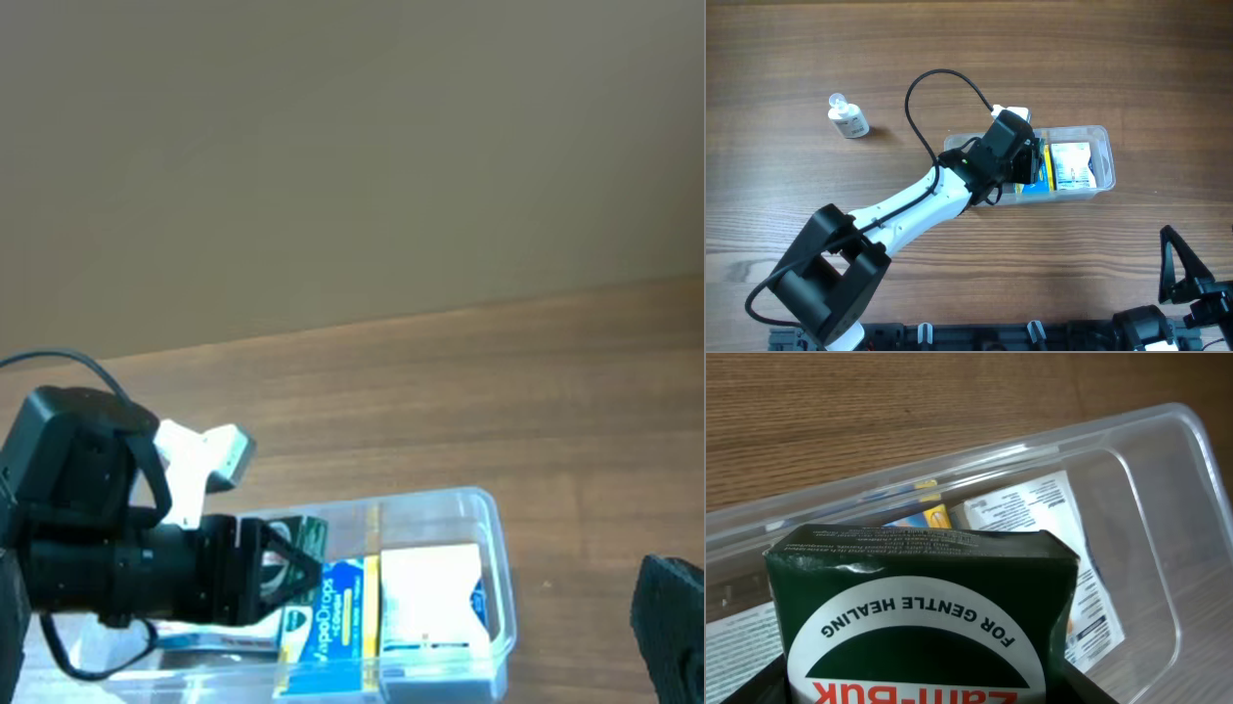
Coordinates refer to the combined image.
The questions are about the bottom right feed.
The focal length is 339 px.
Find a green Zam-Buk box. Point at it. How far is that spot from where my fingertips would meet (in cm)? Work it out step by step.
Where the fingertips would meet: pixel (920, 659), depth ≈ 9.5 cm
Green Zam-Buk box: pixel (922, 612), depth ≈ 6.5 cm
Ahead = object depth - fingertip depth = 6.5 - 9.5 = -3.0 cm
Right of the fingertips ≈ 0.1 cm
Down from the fingertips ≈ -2.0 cm
Total distance = sqrt(ahead^2 + right^2 + down^2) = sqrt((-3.0)^2 + 0.1^2 + (-2.0)^2) = 3.6 cm
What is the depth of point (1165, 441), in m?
0.309
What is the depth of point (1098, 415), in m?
0.277
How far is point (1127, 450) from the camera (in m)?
0.285
